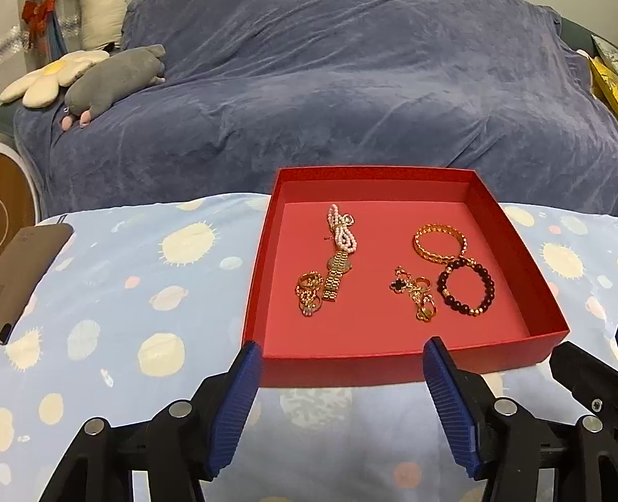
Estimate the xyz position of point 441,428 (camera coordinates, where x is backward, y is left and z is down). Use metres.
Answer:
(-0.184, -0.091, 0.125)

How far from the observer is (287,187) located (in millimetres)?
376

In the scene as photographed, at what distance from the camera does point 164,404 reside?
0.207 metres

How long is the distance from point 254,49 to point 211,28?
284 millimetres

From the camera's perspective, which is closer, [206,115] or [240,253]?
[240,253]

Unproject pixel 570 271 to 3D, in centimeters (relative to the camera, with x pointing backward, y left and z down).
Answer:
(-28.1, -30.7, 2.1)

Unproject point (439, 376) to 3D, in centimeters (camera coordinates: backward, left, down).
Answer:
(-9.1, -4.2, 4.1)

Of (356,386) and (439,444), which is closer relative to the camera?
(439,444)

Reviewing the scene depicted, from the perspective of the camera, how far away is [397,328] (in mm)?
251

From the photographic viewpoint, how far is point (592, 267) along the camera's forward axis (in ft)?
0.929

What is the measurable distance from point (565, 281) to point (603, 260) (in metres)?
0.109

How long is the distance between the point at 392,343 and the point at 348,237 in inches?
4.97

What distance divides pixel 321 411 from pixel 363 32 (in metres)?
1.156

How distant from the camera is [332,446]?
0.183m

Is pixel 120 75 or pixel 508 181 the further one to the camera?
pixel 120 75

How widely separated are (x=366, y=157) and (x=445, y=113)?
244 millimetres

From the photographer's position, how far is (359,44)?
36.61 inches

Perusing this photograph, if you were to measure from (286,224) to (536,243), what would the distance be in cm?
31.0

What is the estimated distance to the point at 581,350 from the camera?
0.089 meters

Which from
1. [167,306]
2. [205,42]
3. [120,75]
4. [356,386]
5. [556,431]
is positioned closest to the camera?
[556,431]

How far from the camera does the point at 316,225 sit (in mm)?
356

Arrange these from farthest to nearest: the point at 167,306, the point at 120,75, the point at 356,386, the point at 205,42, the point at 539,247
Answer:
1. the point at 205,42
2. the point at 120,75
3. the point at 539,247
4. the point at 167,306
5. the point at 356,386

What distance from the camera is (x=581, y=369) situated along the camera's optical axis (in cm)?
8.5
